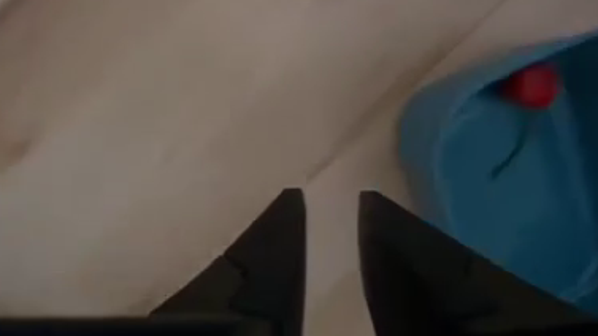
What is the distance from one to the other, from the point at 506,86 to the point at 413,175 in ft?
0.189

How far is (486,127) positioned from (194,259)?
14.9 centimetres

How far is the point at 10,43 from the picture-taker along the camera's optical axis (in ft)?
0.637

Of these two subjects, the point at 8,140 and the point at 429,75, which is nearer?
the point at 8,140

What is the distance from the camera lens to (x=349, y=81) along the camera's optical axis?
0.227 metres

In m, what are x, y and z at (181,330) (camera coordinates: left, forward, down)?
(0.008, 0.036, 0.011)

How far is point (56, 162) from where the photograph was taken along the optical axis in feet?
0.685

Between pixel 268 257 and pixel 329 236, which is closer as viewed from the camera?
pixel 268 257

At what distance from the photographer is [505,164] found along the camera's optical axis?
252mm

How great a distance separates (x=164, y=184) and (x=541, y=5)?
0.191 metres

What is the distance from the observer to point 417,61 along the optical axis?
0.231 metres

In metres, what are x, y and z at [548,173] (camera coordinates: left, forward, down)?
(-0.124, 0.258, 0.002)

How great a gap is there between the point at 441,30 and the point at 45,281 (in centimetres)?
20.6

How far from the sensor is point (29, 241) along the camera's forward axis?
21.4 centimetres

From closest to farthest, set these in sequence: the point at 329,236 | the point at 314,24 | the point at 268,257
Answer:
the point at 268,257 → the point at 314,24 → the point at 329,236

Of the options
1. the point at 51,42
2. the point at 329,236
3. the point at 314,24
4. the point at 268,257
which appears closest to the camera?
the point at 268,257

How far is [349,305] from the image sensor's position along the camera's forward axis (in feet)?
0.832

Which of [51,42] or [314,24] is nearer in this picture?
[51,42]

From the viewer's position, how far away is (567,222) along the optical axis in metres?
0.268

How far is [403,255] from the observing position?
78mm

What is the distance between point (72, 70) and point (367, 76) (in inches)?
4.90

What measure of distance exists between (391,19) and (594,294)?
0.179 m

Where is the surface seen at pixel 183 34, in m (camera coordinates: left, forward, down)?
(0.048, 0.207, -0.055)
